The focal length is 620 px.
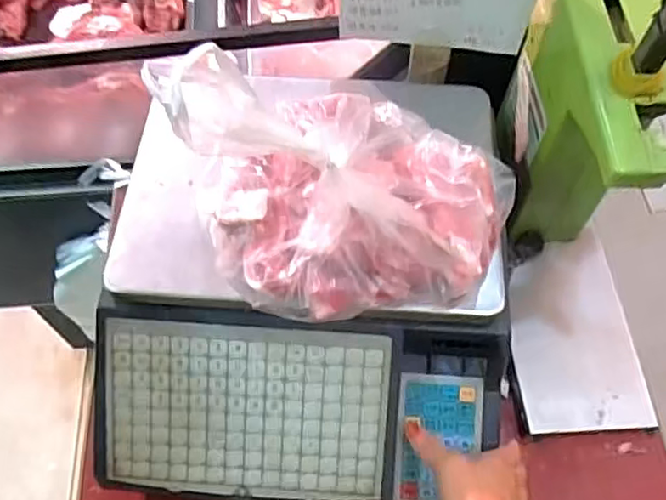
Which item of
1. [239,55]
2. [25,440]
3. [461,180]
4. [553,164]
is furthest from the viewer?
[25,440]

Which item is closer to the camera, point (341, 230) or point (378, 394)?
point (341, 230)

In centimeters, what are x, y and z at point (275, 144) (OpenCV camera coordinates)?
(-3.6, -6.7, 39.5)

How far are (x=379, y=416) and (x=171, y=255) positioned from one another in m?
0.23

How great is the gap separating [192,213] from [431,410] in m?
0.28

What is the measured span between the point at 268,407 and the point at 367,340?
106 millimetres

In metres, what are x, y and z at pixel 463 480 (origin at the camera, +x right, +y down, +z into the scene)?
(0.101, 0.179, 0.482)

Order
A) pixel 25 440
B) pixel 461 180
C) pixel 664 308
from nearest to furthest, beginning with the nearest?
1. pixel 461 180
2. pixel 25 440
3. pixel 664 308

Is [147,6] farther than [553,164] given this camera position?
Yes

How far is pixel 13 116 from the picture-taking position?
2.926ft

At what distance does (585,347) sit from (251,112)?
1.544 feet

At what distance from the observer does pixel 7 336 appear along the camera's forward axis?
1.41m

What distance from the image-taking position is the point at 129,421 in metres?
0.55

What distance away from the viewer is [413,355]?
561 millimetres

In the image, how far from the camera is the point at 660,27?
1.463 feet

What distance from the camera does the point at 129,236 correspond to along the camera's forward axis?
0.54 metres

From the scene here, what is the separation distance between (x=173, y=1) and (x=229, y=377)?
0.78 meters

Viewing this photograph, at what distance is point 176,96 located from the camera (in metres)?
0.34

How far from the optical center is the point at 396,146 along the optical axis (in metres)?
0.52

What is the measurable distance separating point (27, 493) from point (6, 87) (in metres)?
0.88

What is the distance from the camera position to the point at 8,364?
4.599 feet

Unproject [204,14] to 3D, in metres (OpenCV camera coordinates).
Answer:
(-0.220, -0.402, 1.062)

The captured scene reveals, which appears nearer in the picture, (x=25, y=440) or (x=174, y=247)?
(x=174, y=247)
